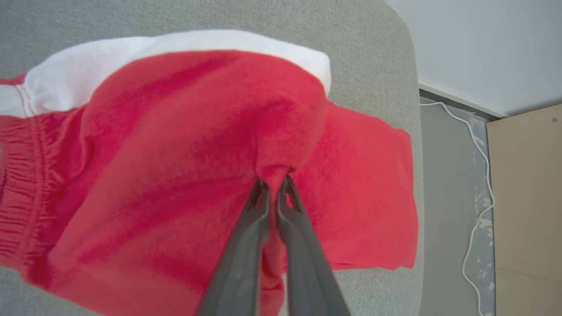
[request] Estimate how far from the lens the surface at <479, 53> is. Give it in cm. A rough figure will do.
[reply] 53 centimetres
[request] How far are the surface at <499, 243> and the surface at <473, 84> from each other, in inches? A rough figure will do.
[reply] 24 inches
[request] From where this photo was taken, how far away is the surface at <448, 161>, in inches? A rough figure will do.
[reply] 31 inches
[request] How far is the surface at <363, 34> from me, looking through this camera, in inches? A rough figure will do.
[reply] 11 inches
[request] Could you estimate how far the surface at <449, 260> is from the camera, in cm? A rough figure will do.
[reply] 73 centimetres
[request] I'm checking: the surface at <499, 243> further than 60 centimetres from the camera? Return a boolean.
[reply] True
